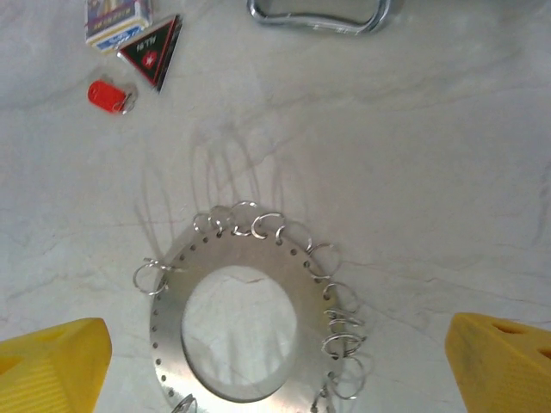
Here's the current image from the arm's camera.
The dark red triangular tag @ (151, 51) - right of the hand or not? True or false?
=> false
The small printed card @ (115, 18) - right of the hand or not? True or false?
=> false
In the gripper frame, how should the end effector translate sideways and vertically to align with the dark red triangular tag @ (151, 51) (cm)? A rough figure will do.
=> Move 10 cm to the left and 7 cm up.
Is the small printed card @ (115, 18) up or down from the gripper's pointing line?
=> In the gripper's frame, pointing straight at the small printed card @ (115, 18) requires the gripper to move up.
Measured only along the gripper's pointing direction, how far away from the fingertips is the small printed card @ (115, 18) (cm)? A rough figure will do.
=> I'd say 26 cm.
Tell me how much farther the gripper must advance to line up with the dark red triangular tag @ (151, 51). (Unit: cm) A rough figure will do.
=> It's 24 cm.
